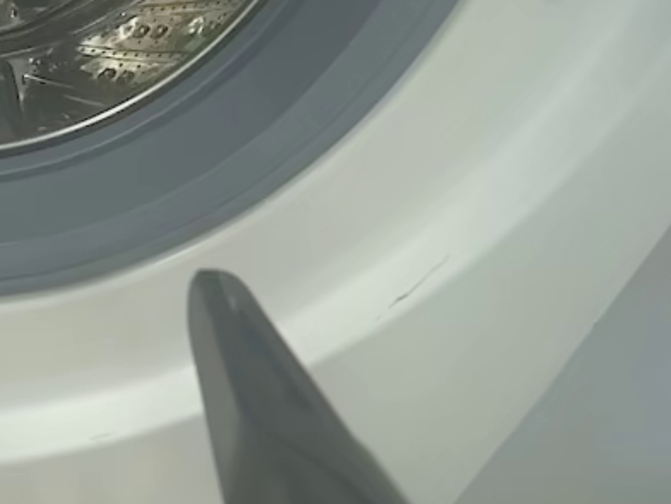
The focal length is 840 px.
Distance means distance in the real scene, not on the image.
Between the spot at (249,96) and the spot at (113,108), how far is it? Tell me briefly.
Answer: About 3 in apart.
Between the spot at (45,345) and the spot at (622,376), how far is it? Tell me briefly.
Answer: About 26 in apart.
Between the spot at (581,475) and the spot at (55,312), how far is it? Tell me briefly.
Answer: About 22 in apart.
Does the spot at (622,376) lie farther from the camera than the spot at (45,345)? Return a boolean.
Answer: true
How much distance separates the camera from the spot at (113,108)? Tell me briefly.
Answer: Looks like 14 in.
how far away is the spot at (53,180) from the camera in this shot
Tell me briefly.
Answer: About 12 in.
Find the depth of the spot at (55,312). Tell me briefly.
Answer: Depth: 12 in.
